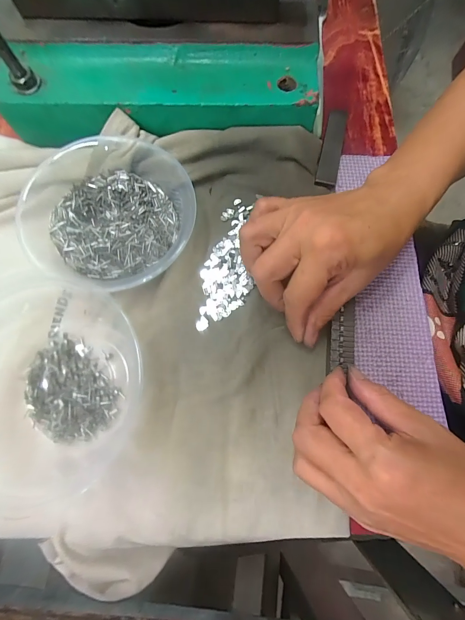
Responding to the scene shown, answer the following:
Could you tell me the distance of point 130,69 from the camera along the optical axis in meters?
0.23

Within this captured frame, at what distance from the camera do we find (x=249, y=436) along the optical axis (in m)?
0.21

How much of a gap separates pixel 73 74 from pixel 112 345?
21.7cm

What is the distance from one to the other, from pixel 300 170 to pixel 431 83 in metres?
1.52

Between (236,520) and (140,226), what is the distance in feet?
0.74

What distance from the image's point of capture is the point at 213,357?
223 millimetres

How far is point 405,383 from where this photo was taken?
8.60 inches

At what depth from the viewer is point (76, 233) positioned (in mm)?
224

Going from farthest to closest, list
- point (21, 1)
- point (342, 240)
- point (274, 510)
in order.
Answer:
point (21, 1)
point (274, 510)
point (342, 240)

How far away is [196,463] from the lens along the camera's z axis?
8.06 inches

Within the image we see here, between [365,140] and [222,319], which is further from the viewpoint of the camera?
[365,140]

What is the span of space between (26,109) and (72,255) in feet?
0.43

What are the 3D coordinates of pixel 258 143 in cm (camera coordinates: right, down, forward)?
(2.2, -13.9, 24.4)

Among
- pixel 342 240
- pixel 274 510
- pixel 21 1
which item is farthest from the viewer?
pixel 21 1

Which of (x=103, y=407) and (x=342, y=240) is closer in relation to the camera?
(x=342, y=240)

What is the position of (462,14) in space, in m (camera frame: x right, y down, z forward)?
(0.972, -1.245, 1.223)

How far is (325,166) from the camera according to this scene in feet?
0.84

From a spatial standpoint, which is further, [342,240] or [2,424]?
[2,424]

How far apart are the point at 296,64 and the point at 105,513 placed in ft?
1.20

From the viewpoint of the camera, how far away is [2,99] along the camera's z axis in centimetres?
23.3

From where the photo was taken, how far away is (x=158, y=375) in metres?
0.22

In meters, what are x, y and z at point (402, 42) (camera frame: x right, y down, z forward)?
(0.508, -0.795, 0.867)

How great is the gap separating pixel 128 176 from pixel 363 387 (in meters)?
0.24
